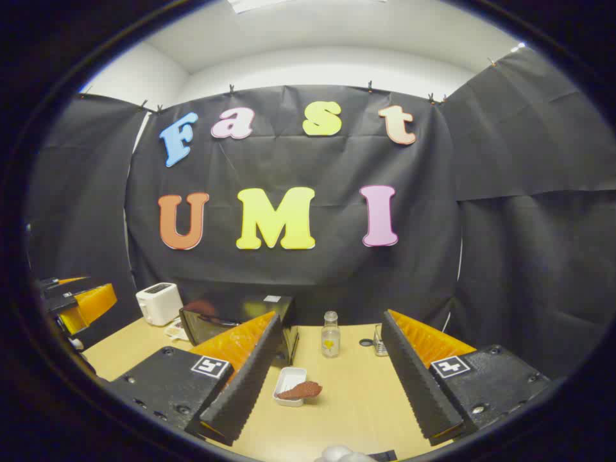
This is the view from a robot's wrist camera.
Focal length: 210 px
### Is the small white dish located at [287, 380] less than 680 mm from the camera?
yes

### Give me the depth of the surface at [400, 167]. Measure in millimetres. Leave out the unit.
847

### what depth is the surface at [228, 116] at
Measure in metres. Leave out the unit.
0.92

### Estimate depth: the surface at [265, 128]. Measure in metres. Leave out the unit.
0.91

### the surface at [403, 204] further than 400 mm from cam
yes

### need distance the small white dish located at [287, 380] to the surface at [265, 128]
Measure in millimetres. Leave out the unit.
1177

